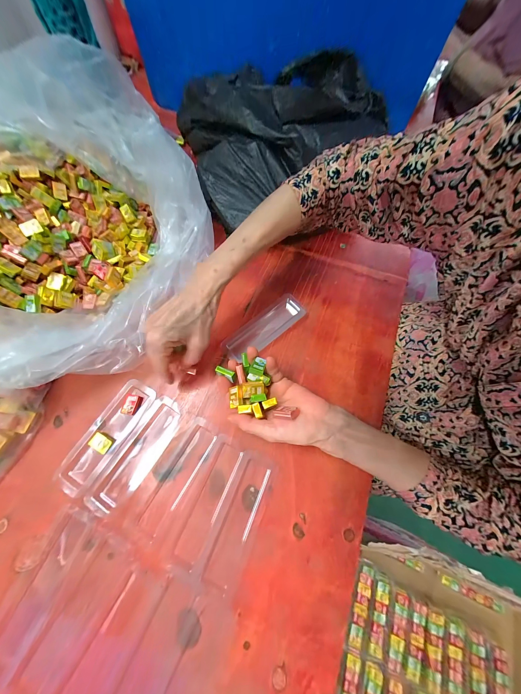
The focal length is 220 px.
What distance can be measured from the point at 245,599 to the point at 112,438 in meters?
0.229

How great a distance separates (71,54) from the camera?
31.0 centimetres

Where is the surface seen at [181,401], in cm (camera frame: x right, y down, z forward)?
(-10.7, 7.3, 30.1)

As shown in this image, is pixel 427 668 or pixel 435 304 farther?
pixel 427 668

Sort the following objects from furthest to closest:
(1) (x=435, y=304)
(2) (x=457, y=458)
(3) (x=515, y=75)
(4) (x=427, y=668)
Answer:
(3) (x=515, y=75) > (4) (x=427, y=668) > (1) (x=435, y=304) > (2) (x=457, y=458)

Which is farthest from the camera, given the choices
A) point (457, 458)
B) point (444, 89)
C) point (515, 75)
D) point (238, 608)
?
point (444, 89)

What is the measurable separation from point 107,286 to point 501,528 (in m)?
0.552

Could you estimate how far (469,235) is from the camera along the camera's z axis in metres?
0.215

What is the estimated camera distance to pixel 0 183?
31.6 cm

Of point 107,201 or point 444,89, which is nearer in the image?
point 107,201

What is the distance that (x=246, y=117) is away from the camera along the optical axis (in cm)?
32.7

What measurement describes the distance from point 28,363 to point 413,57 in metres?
0.684

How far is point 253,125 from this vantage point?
1.064 feet

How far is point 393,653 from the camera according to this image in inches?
17.38

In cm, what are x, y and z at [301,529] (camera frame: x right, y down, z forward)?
(4.6, 20.4, 24.8)

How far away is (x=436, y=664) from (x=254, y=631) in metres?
0.534

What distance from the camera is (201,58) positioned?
0.353 meters

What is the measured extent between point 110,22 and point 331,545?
127.9cm

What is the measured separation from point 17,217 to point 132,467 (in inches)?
15.80

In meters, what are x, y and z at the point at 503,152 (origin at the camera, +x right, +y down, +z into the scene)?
(0.182, -0.146, 0.166)

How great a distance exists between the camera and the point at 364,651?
448 millimetres

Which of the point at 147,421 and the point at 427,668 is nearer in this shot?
the point at 147,421

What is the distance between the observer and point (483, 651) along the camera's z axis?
1.447ft
